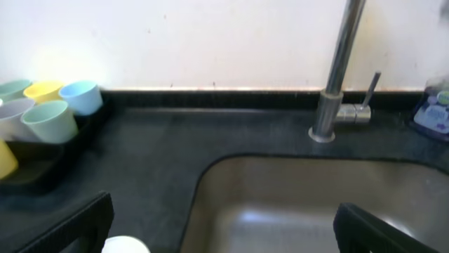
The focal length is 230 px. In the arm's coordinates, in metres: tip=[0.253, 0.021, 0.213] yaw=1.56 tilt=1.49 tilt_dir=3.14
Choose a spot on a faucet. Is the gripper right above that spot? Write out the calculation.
Faucet: at (334, 112)
Where the gripper would land: below the image
Gap right in the image: about 0.149 m
Gap up in the image: about 0.258 m
Image right, in the arm's axes = (cos(yaw), sin(yaw)) = (cos(1.56), sin(1.56)) = (0.011, 1.000)
Image up, in the arm's axes = (-sin(yaw), cos(yaw)) = (-1.000, 0.011)
Move = gap right * image right + gap up * image up = 0.149 * (0.011, 1.000) + 0.258 * (-1.000, 0.011) = (-0.256, 0.152) m
New position = tip + move = (0.253, 0.021) + (-0.256, 0.152) = (-0.003, 0.173) m
Length of the move = sqrt((-0.256)^2 + 0.152^2) = 0.298 m
Lined up (within 0.02 m)? 0.298 >= 0.02, so no
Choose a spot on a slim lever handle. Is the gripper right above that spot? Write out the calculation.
Slim lever handle: at (370, 92)
Where the gripper would land: below the image
Gap right in the image: about 0.206 m
Gap up in the image: about 0.276 m
Image right, in the arm's axes = (cos(yaw), sin(yaw)) = (cos(1.56), sin(1.56)) = (0.011, 1.000)
Image up, in the arm's axes = (-sin(yaw), cos(yaw)) = (-1.000, 0.011)
Move = gap right * image right + gap up * image up = 0.206 * (0.011, 1.000) + 0.276 * (-1.000, 0.011) = (-0.274, 0.209) m
New position = tip + move = (0.253, 0.021) + (-0.274, 0.209) = (-0.021, 0.230) m
Length of the move = sqrt((-0.274)^2 + 0.209^2) = 0.345 m
Lined up (within 0.02 m)? 0.345 >= 0.02, so no
